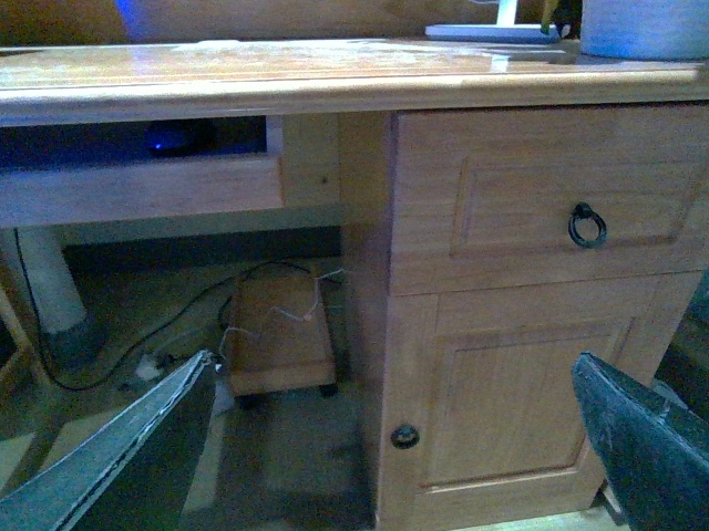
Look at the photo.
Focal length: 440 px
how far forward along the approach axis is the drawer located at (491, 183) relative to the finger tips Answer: Measured along the approach axis, the fingertips are short of the drawer located at (491, 183) by 0.342m.
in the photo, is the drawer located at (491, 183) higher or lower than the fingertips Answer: In the photo, the drawer located at (491, 183) appears higher than the fingertips.
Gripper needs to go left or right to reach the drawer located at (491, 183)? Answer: Horizontally, the drawer located at (491, 183) is offset from the gripper to the right.
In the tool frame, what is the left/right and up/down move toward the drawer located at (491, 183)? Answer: To center the drawer located at (491, 183) on the tool axis, the gripper moves 0.125m right and 0.072m down.
